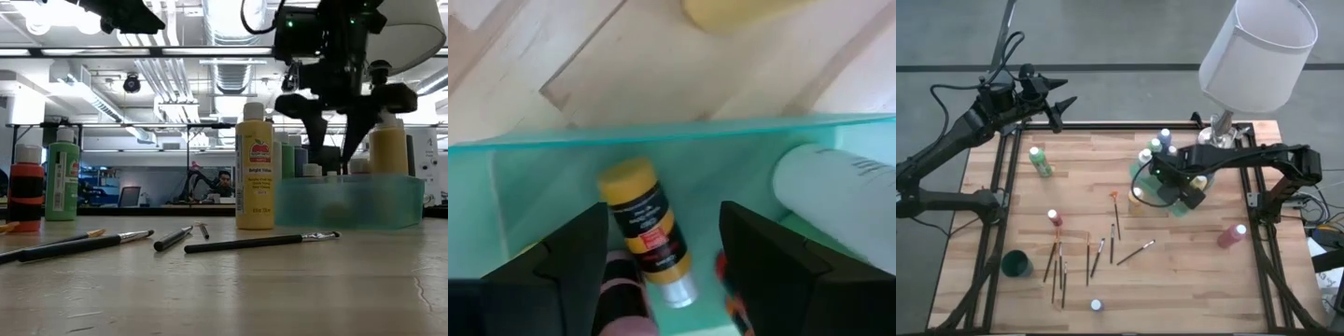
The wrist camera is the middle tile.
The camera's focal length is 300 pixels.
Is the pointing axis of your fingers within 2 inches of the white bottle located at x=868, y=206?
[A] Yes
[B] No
[B] No
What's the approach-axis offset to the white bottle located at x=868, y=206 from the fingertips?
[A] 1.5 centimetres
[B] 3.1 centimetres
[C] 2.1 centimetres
[B] 3.1 centimetres
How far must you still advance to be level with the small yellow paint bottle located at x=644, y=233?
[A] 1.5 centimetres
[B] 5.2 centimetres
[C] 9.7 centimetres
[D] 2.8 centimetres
[B] 5.2 centimetres
